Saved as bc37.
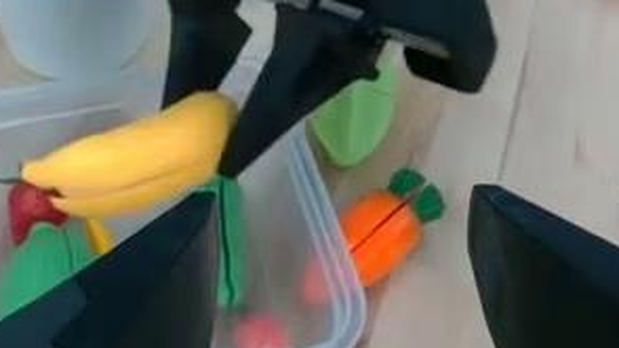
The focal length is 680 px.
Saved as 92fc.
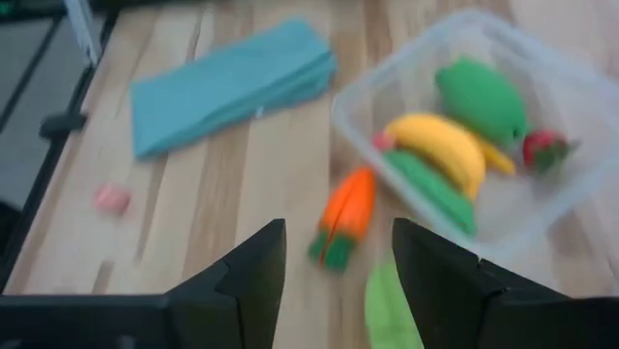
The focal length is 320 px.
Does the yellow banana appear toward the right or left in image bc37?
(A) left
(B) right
(A) left
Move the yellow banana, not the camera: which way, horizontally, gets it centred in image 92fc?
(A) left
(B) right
(A) left
